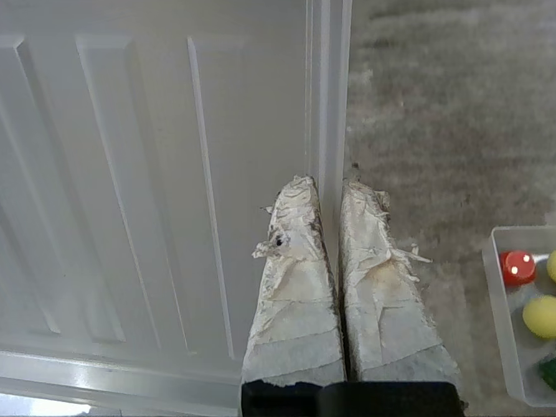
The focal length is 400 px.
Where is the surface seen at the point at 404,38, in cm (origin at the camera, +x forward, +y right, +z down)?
(92.8, 29.6, -39.6)

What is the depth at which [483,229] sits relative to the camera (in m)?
0.717

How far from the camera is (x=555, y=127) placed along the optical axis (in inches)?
30.99

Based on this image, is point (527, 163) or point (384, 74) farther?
point (384, 74)

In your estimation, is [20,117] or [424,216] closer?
[20,117]

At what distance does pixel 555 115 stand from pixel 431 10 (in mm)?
384

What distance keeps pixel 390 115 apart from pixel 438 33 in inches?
10.49

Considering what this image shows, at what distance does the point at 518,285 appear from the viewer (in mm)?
644

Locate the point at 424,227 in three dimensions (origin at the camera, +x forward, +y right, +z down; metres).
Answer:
(0.732, 0.272, 0.035)

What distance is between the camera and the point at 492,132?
2.620 feet

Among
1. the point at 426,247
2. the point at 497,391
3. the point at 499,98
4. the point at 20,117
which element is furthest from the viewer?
the point at 499,98

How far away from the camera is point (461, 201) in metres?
0.744

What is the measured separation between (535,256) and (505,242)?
6.0 centimetres

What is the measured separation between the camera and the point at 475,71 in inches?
34.10

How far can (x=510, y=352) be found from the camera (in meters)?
0.577

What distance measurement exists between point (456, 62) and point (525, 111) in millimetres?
182

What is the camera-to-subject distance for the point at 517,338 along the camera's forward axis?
24.86 inches

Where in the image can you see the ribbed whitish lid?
(79,175)
